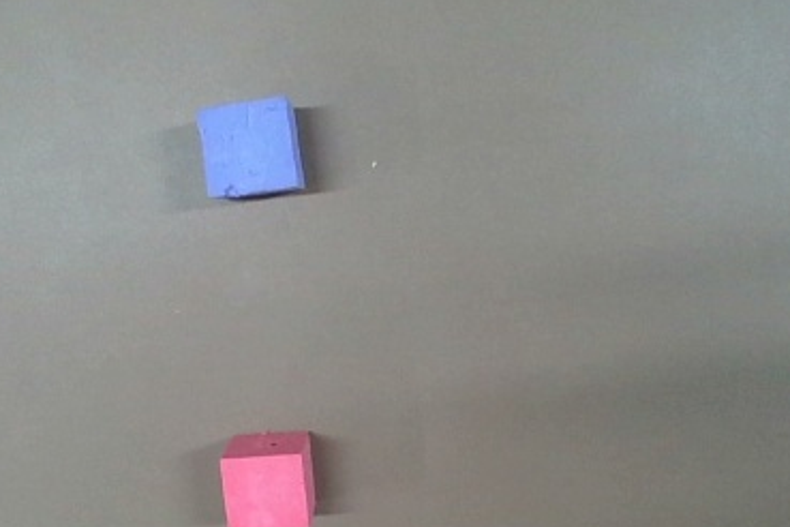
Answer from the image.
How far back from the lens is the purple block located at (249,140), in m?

0.552 m

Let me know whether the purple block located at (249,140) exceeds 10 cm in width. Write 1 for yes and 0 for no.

0

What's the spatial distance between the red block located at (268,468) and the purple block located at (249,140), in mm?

227 mm

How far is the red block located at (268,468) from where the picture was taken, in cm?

59.5 cm

